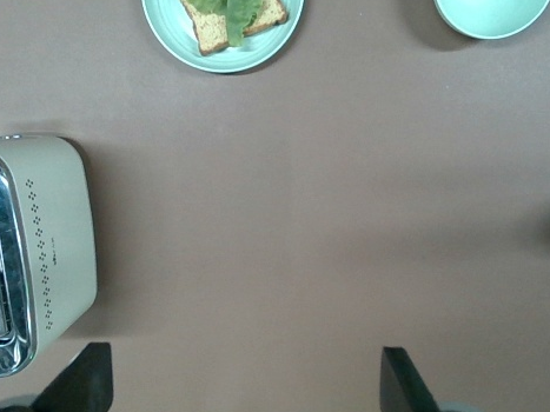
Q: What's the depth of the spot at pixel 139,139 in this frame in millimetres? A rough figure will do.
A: 606
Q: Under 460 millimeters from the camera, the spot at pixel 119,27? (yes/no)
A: no
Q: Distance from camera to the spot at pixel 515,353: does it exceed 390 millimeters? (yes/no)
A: yes
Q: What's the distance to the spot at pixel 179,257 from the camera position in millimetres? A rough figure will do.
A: 636
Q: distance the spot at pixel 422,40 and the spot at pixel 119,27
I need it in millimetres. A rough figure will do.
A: 385
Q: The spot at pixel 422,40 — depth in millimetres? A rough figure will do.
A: 567
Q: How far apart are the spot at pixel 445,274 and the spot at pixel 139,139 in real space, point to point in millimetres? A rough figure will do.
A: 453
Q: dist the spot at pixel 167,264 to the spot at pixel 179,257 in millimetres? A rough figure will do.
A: 20
